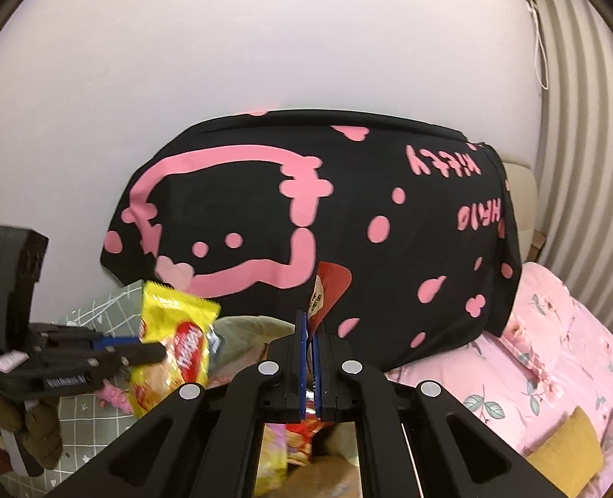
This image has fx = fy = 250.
Input: Find a can and give the pixel. If it isn't there, say "missing".
Output: missing
Input: Locate a thin red snack wrapper with one point. If it isn't there, say "missing".
Output: (331, 287)
